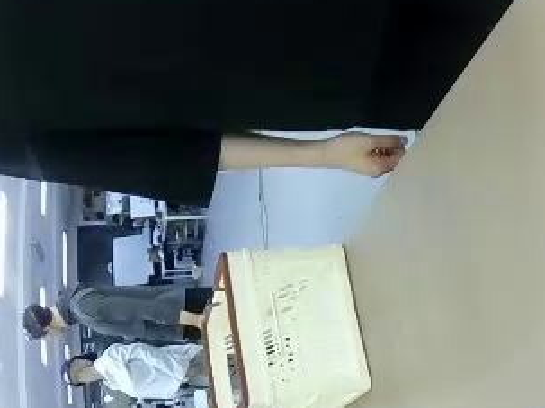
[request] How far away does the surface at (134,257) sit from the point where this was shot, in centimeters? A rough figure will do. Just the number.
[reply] 639
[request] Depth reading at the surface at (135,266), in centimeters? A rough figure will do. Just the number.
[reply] 635
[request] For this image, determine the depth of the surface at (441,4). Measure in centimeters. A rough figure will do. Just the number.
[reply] 76
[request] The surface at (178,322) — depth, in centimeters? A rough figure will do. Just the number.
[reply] 304
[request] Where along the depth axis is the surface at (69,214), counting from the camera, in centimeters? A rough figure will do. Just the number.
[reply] 638
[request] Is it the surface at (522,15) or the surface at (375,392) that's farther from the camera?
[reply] surface at (375,392)
